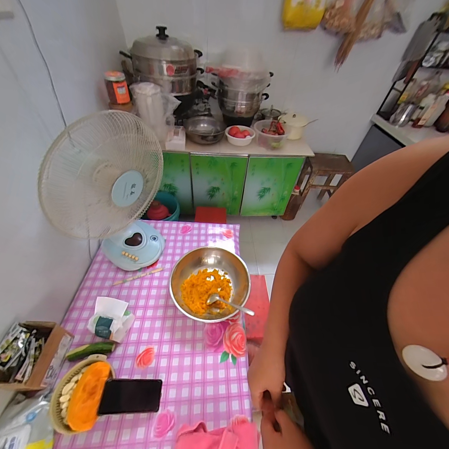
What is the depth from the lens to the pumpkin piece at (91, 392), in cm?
53.1
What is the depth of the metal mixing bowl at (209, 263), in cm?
81.0
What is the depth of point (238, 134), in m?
1.288
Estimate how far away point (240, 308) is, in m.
0.733
